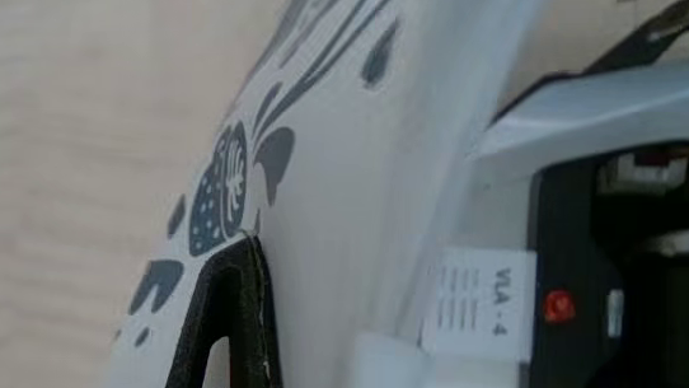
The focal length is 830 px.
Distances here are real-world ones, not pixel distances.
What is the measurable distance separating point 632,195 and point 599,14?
0.969 feet

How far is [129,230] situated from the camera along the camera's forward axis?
29.0 centimetres

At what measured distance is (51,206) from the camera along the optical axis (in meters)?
0.29

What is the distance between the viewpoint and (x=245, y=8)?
12.23 inches

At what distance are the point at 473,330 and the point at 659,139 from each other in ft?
0.82

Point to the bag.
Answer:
(383, 80)

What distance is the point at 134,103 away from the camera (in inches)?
11.88

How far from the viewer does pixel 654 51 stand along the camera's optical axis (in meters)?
0.88

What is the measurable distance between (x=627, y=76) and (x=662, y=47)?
0.05 m

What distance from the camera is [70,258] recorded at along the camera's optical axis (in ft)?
0.94

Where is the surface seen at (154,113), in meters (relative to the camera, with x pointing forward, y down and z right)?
(0.301, -0.029, -0.070)

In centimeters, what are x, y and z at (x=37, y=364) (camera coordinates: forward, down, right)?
(27.8, 6.0, -10.9)

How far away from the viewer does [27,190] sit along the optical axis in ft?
0.96

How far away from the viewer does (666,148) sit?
0.89 meters

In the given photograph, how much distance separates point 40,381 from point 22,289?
34 mm

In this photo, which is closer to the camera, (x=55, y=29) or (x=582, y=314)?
(x=55, y=29)
